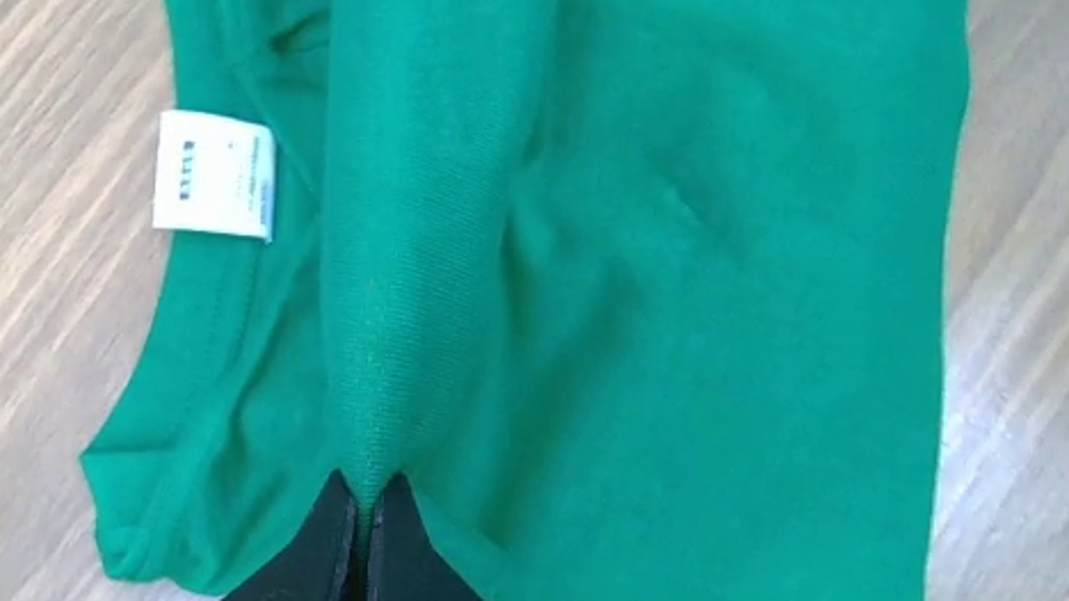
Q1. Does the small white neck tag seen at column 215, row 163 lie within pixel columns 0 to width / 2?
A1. Yes

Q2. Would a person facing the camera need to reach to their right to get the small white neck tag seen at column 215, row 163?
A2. Yes

